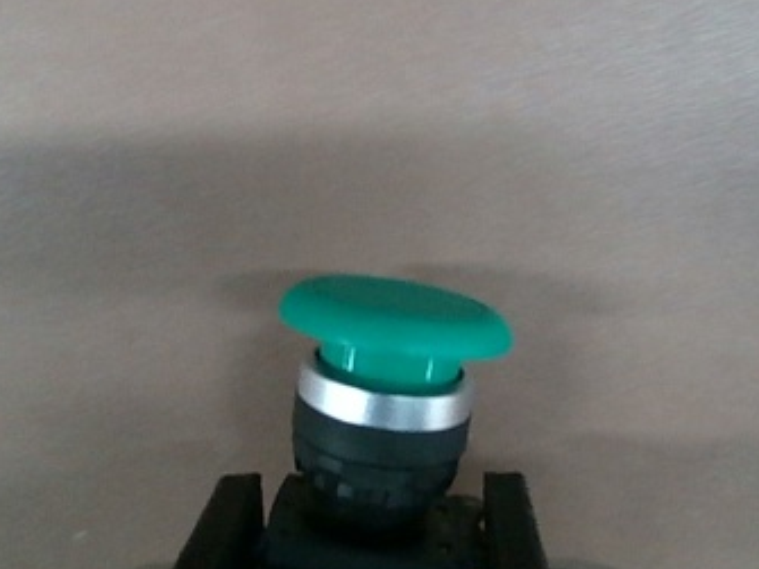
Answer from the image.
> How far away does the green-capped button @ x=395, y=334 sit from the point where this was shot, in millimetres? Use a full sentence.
In camera coordinates, the green-capped button @ x=395, y=334 has a depth of 130 mm.
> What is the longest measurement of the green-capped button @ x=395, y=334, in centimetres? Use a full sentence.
In real life, the green-capped button @ x=395, y=334 is about 3 cm long.
